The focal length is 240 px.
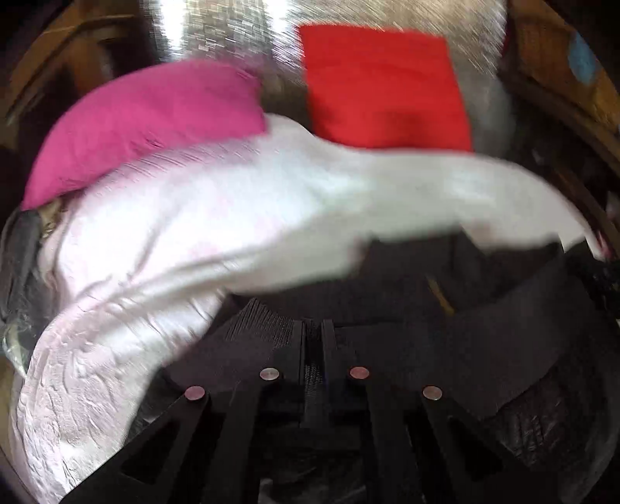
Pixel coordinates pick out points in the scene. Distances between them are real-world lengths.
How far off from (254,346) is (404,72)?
64.2cm

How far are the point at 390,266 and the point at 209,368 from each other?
177 millimetres

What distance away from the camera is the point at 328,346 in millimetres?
95

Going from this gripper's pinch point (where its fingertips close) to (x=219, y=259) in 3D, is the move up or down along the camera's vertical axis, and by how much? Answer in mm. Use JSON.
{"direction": "up", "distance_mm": 42}

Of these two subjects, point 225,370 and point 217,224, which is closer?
point 225,370

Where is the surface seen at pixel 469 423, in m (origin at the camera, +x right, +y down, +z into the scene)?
(0.046, 0.045, 0.045)

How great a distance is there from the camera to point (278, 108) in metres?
0.579

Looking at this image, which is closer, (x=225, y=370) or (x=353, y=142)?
(x=225, y=370)

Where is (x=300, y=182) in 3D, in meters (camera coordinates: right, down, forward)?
(-0.011, -0.110, 0.298)

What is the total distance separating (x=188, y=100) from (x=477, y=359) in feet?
1.291

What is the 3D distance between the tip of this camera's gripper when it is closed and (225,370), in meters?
0.069

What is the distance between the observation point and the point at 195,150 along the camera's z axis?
0.906ft

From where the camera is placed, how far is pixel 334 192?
0.305m

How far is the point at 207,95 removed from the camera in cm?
21.2

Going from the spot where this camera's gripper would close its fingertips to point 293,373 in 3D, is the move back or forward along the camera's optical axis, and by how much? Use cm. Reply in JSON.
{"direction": "back", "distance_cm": 5.3}

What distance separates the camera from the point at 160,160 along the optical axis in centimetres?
26.7

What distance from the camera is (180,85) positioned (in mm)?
211

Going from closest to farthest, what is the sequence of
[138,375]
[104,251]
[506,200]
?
1. [138,375]
2. [104,251]
3. [506,200]

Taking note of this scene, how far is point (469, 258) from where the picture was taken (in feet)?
0.688

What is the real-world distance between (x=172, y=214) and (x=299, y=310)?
20.9cm

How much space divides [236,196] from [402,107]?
1.404 feet

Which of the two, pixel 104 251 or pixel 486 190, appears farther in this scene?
pixel 486 190

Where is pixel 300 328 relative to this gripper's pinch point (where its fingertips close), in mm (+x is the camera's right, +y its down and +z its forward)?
(-4, -6, -23)

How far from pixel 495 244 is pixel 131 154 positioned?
48.9 centimetres

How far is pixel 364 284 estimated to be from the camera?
0.668ft

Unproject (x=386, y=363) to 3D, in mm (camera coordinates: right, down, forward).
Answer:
(57, 71, 157)

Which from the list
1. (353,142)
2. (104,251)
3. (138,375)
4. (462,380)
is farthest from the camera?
(353,142)
